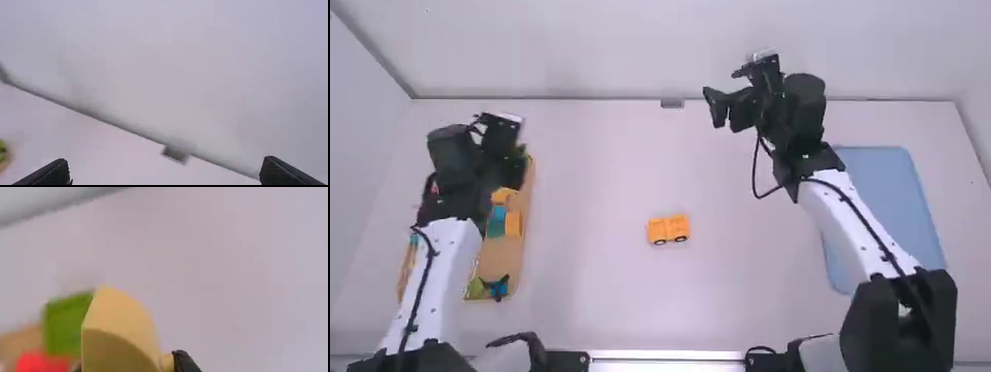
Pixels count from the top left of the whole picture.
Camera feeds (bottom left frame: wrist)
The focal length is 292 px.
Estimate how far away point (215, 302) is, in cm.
34.6
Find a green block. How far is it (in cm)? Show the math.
Pixel: (66, 326)
Opposite edges: (56, 355), (69, 296)
Span in pixels = √((69 − 56)² + (355 − 296)²) = 60 px
Actual span ≈ 6.7 cm
Distance from the camera = focal length × actual span / span in pixels = 292 × 6.7 / 60 = 32.6 cm
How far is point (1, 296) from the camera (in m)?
0.423
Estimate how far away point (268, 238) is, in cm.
37.1
